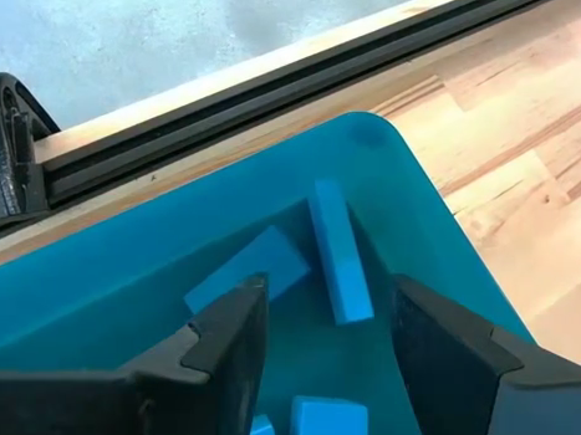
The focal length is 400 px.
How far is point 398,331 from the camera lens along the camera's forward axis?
0.313ft

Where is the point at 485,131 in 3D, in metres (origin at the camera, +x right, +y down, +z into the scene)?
(0.135, -0.060, 0.275)

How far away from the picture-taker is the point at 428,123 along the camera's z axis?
0.891 ft

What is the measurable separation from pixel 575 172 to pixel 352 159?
17.5cm

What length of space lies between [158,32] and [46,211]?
3.434 ft

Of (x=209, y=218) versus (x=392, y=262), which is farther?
(x=392, y=262)

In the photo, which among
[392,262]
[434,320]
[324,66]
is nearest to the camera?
[434,320]

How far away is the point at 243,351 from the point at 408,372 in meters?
0.042

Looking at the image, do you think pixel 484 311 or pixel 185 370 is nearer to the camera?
pixel 185 370

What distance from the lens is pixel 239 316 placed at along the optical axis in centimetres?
7.7

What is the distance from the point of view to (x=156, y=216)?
0.567 ft

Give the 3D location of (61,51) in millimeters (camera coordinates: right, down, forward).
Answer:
(-587, -426, 1042)

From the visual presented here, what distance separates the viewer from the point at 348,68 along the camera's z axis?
0.856 ft

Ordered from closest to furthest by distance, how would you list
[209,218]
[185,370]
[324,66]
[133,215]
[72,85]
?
[185,370]
[133,215]
[209,218]
[324,66]
[72,85]

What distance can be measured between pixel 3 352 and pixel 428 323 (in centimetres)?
20.7

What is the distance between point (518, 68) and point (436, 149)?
104 millimetres

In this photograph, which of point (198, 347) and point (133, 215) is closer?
point (198, 347)

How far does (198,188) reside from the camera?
171 millimetres

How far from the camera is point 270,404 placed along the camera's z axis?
0.672ft

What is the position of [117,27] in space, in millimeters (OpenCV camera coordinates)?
(-461, -505, 1082)

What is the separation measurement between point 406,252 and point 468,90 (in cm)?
14.4

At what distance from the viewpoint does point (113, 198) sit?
0.224m

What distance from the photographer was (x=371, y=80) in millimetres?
277
